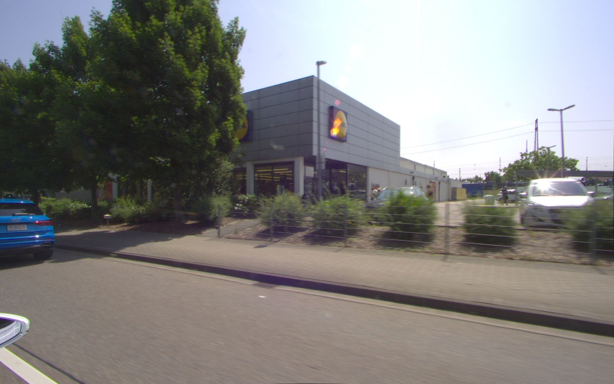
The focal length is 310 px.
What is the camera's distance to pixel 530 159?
39157mm

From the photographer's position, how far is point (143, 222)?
51.3ft

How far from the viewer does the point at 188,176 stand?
13.2 metres

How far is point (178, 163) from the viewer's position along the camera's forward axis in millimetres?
14524

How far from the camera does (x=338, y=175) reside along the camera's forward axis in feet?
88.2

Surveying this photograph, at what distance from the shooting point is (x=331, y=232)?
9.50 metres

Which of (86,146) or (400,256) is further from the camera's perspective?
(86,146)

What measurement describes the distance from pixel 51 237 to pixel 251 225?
6467 millimetres

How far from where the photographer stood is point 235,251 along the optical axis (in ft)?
27.6

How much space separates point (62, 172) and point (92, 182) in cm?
147

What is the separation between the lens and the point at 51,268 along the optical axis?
7126mm

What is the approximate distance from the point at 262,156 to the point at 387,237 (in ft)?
44.4

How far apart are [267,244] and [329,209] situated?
2.11m

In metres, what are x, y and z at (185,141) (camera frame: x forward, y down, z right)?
(11.53, -2.00, -4.48)

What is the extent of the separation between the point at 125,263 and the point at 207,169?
719 centimetres

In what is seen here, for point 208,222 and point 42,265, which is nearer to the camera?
point 42,265

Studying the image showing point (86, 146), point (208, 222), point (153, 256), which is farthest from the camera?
point (208, 222)

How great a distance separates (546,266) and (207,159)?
489 inches

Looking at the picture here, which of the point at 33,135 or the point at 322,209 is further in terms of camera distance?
the point at 33,135

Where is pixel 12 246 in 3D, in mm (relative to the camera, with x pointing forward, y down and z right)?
(6579, 980, -6183)

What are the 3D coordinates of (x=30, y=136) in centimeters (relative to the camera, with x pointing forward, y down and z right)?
(1525, -287, -1346)

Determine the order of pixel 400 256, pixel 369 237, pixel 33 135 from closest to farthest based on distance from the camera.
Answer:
pixel 400 256, pixel 369 237, pixel 33 135

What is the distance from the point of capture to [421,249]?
767 centimetres
